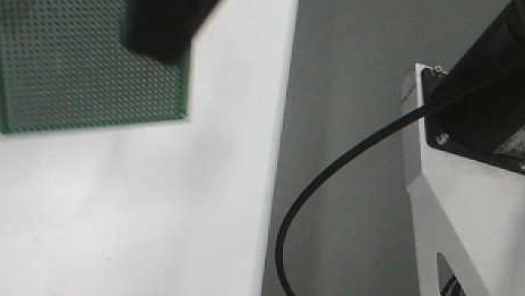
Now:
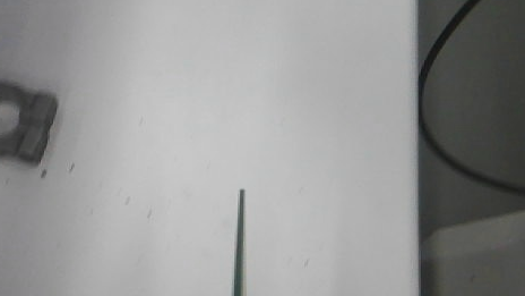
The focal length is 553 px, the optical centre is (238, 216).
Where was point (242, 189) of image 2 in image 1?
out of view
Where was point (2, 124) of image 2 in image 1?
out of view
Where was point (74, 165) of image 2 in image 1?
out of view
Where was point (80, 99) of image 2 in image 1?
out of view
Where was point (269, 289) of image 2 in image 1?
out of view
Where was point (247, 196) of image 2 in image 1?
out of view
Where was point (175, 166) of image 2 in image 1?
out of view
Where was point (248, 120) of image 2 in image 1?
[71, 248]
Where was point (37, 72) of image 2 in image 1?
out of view
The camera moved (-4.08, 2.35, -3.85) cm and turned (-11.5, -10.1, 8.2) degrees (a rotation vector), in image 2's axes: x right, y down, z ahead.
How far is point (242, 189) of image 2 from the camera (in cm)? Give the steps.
In image 1: out of view, so can't triangulate
Depth ≈ 31.1 cm
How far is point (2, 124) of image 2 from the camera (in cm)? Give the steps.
In image 1: out of view, so can't triangulate
Depth ≈ 31.0 cm
